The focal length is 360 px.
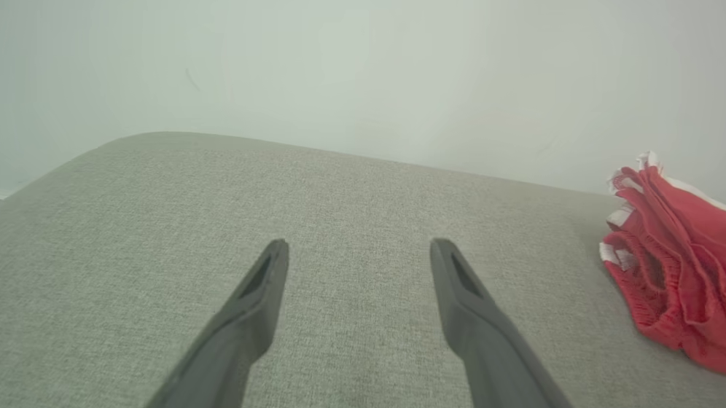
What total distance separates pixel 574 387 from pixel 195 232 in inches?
10.58

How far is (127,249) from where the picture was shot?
240mm

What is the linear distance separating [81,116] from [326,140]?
0.45 metres

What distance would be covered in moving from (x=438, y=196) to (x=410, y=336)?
0.615 feet

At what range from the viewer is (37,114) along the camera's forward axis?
637 mm

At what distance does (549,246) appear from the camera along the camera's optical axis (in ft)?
0.99

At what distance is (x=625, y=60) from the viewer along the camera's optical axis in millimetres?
537

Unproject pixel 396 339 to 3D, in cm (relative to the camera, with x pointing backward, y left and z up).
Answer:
(-19.9, -2.0, -7.9)

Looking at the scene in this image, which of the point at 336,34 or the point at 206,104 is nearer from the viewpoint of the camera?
the point at 336,34

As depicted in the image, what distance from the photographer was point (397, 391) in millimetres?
174

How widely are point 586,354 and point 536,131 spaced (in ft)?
1.52

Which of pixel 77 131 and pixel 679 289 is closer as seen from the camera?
pixel 679 289

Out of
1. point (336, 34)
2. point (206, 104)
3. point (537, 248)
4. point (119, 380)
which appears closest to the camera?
point (119, 380)

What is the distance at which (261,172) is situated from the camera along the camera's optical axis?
0.36 metres

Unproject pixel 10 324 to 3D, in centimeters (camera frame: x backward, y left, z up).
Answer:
(-18.1, 19.9, -6.7)

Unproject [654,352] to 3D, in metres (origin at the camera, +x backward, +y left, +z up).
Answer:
(-0.214, -0.187, -0.094)

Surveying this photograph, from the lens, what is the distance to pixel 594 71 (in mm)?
547

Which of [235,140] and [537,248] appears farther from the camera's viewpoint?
[235,140]

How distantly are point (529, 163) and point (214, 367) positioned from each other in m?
0.64

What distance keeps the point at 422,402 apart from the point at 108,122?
28.41 inches

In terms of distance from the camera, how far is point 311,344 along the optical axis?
19.1 centimetres

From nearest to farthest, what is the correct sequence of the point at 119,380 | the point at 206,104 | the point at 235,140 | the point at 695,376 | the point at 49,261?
the point at 119,380 < the point at 695,376 < the point at 49,261 < the point at 235,140 < the point at 206,104

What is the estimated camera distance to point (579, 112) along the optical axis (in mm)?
575
